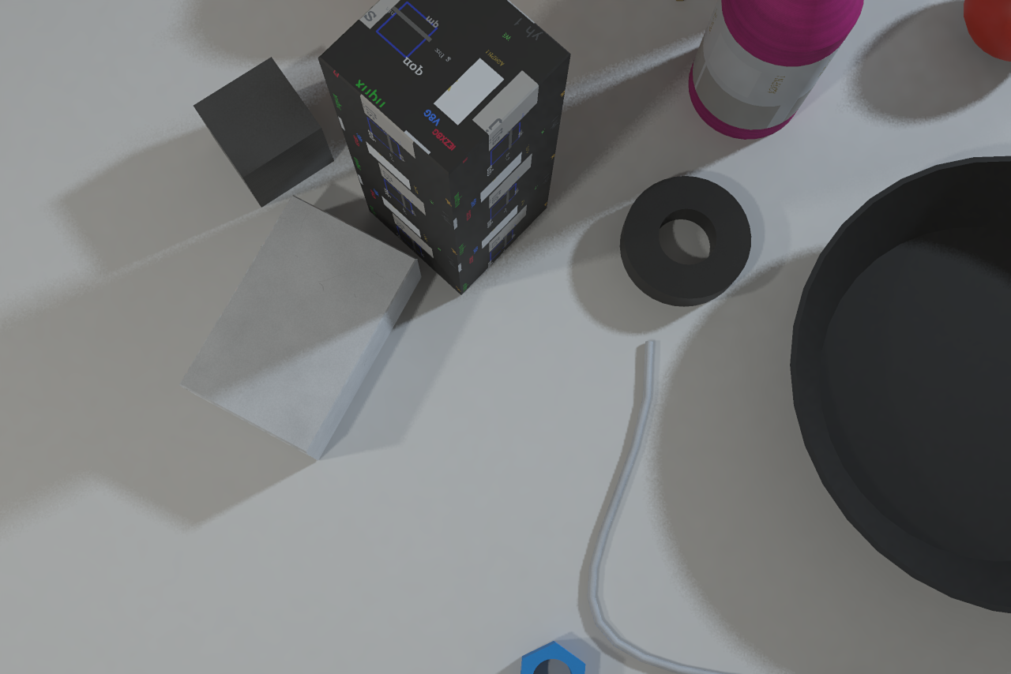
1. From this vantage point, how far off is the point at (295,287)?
About 581 mm.
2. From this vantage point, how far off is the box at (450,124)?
About 435 mm.
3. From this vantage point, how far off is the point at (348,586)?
About 588 mm.
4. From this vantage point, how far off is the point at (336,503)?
About 597 mm.
